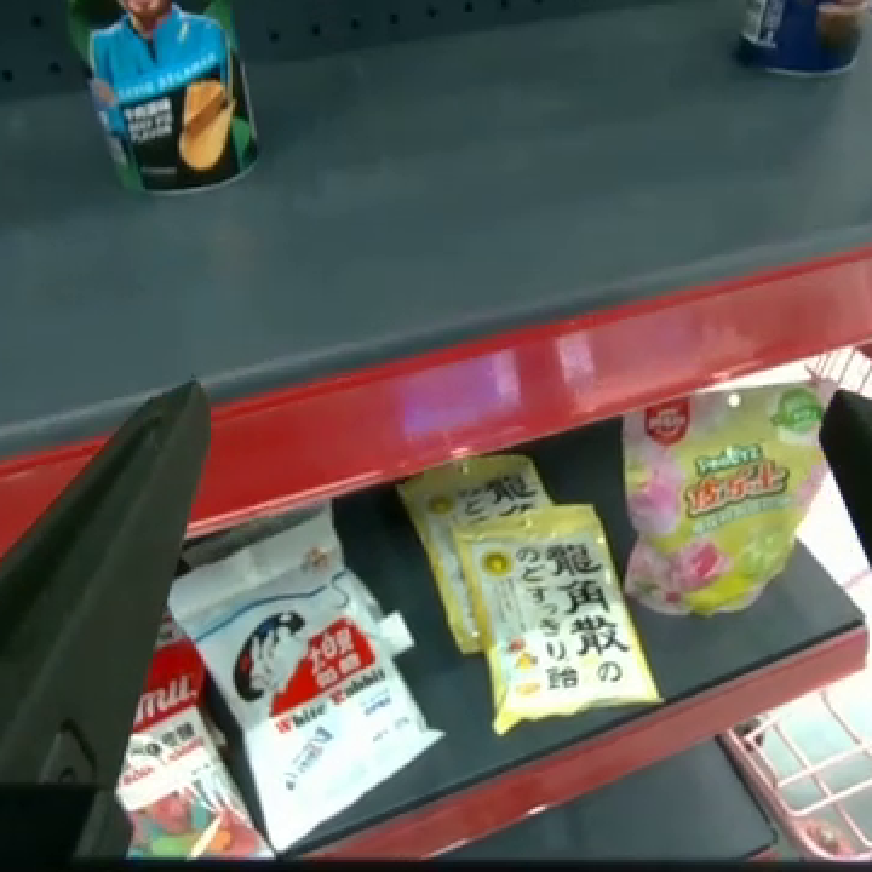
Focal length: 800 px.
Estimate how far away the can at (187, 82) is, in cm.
33.6
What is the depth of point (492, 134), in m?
0.392
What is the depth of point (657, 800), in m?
0.939
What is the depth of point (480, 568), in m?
0.673
